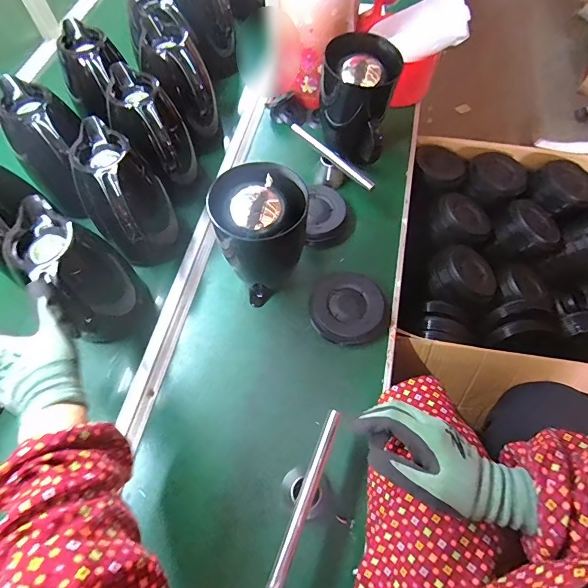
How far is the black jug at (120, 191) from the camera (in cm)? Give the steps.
Opposite edges: (80, 129), (182, 253)
Real size parallel to the image plane ≈ 24.8 cm
Size in the image = √((182 - 80)² + (253 - 129)²) = 161 px
Focal length ≈ 380 px
Distance = focal length × real size / size in the image = 380 × 24.8 / 161 = 58.5 cm
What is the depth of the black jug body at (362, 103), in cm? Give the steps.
Opposite edges: (377, 35), (345, 159)
Real size parallel to the image plane ≈ 23.3 cm
Size in the image = √((377 - 345)² + (159 - 35)²) = 128 px
Distance = focal length × real size / size in the image = 380 × 23.3 / 128 = 69.2 cm
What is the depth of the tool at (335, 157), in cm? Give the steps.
Opposite edges: (290, 127), (373, 188)
Real size parallel to the image plane ≈ 19.2 cm
Size in the image = √((373 - 290)² + (188 - 127)²) = 103 px
Distance = focal length × real size / size in the image = 380 × 19.2 / 103 = 70.8 cm
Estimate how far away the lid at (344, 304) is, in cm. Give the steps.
Opposite edges: (308, 309), (389, 309)
Real size parallel to the image plane ≈ 12.9 cm
Size in the image = 389 - 308 = 81 px
Distance = focal length × real size / size in the image = 380 × 12.9 / 81 = 60.5 cm
